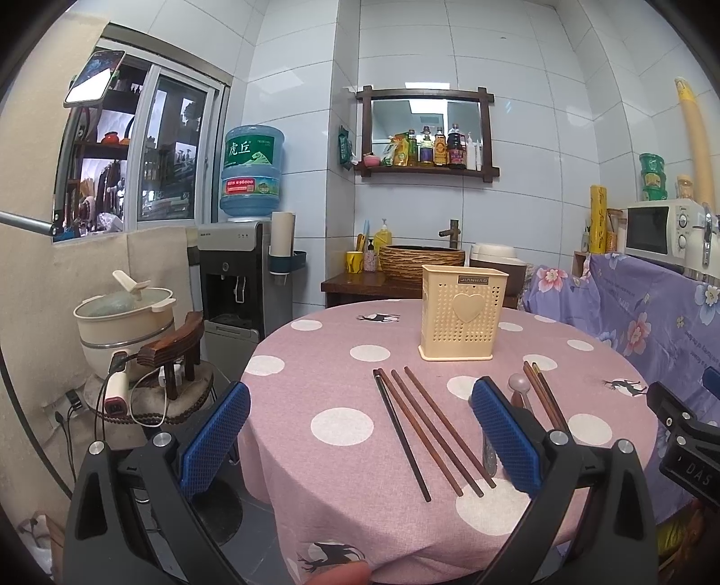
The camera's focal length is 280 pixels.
Please report the distance between the lens and pixel column 503, row 366. Tell me briefly.
Answer:
Estimated at 42.9 cm.
Please report the distance between the lens and pixel column 322, row 139. Tell me briefly.
Answer:
Estimated at 105.6 cm.
Please report the distance between the lens and pixel column 560, row 109. Tell me briefly.
Answer:
Estimated at 100.7 cm.
